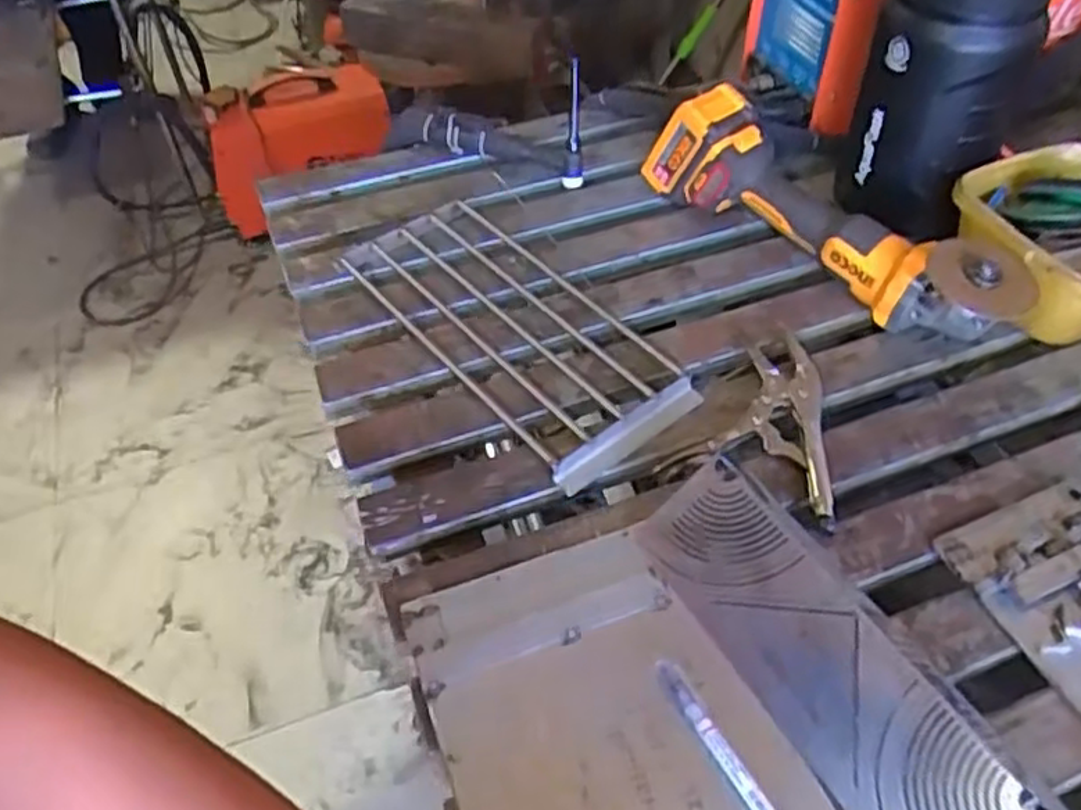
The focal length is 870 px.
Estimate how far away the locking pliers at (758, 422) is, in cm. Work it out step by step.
Edge pixels: (752, 346), (829, 529)
Physical span across the view ≈ 15.9 cm
Span in pixels = √((829 − 752)² + (529 − 346)²) = 199 px
Distance = focal length × physical span / span in pixels = 870 × 15.9 / 199 = 69.5 cm
